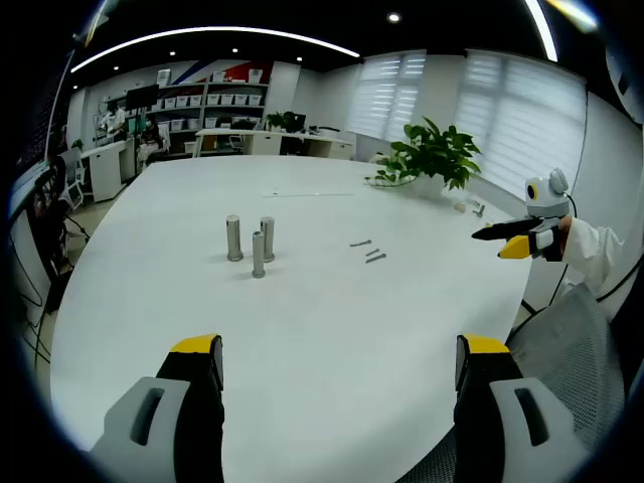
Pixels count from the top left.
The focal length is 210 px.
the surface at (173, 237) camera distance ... 33.1 centimetres
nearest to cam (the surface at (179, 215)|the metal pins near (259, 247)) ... The metal pins near (259, 247)
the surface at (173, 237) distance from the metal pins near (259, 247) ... 23.1 centimetres
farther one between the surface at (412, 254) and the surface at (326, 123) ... The surface at (326, 123)
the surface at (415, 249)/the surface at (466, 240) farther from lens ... The surface at (466, 240)
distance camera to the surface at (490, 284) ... 34.0 centimetres
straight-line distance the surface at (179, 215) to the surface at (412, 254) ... 53.5 centimetres
